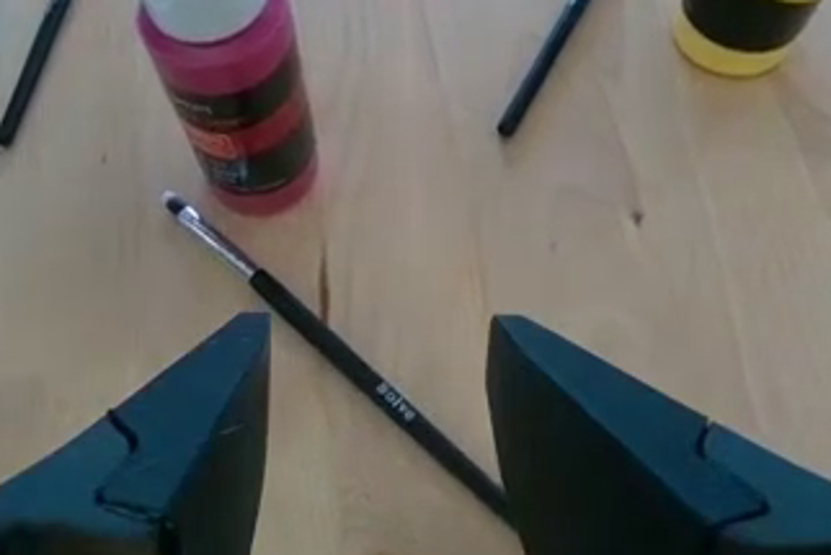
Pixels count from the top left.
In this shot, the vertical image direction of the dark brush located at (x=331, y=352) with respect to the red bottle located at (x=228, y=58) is down.
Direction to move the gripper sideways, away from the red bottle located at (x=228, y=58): right.
